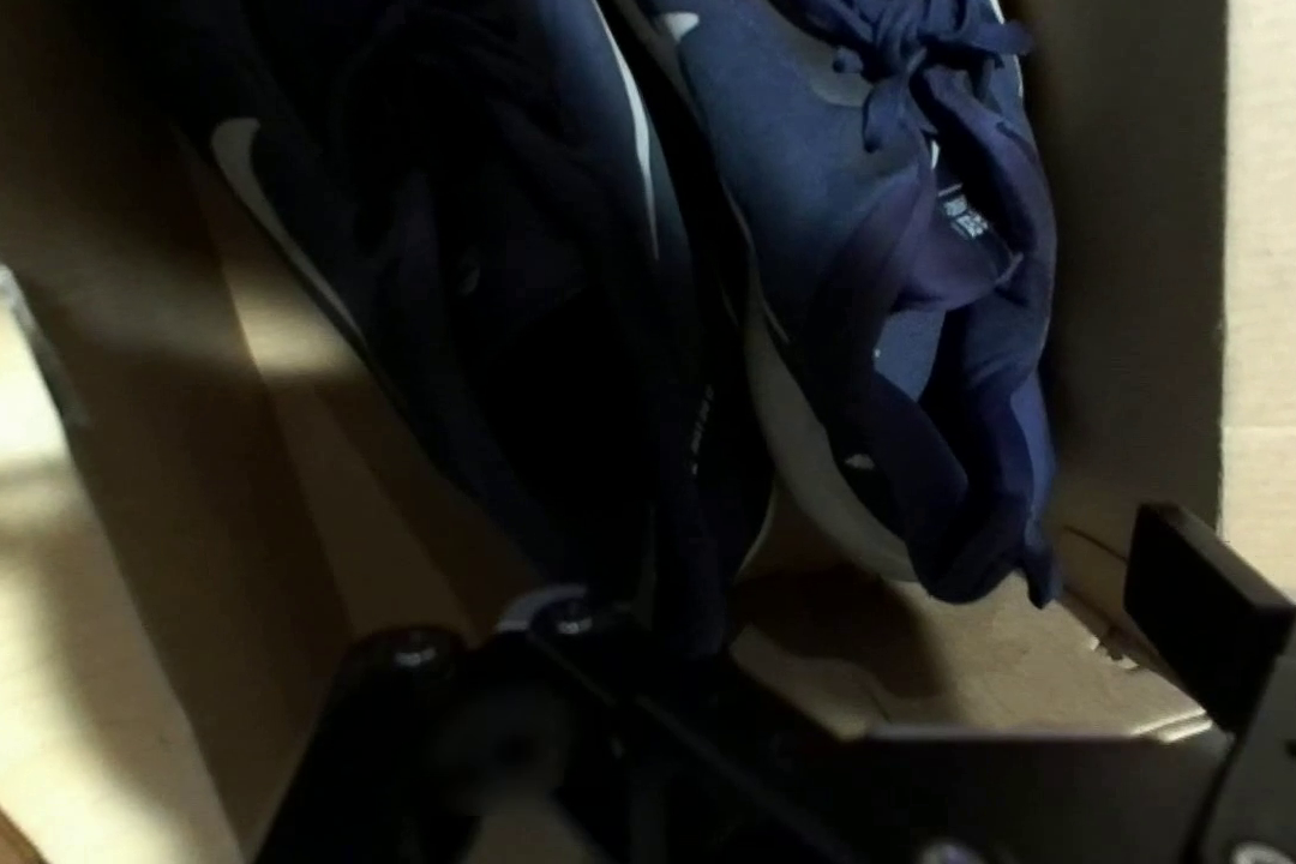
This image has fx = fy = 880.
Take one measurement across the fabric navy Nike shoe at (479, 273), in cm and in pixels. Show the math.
True span: about 7.4 cm
Edges: (366, 360), (656, 139)
Span in pixels = sqrt((656 - 366)^2 + (360 - 139)^2) = 365 px
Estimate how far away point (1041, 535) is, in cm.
23.0
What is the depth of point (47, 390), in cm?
13.0
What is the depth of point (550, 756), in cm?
11.6
